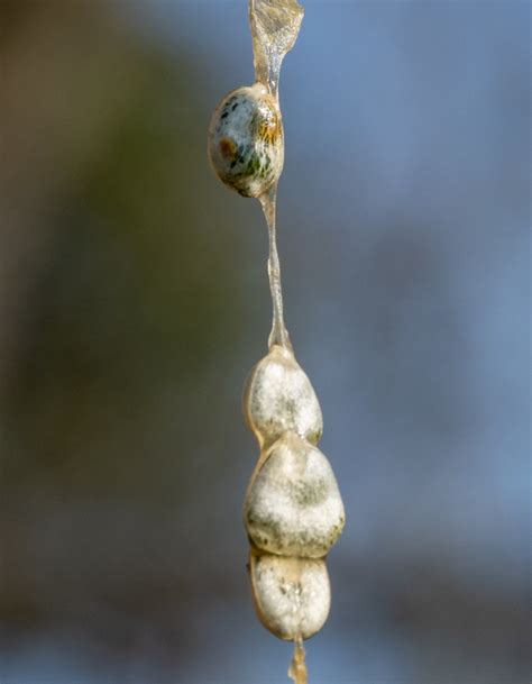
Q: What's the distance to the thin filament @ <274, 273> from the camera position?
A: 0.180 meters
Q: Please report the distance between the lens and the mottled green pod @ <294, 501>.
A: 0.171 meters
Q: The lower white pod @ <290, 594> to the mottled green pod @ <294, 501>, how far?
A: 0.009 meters
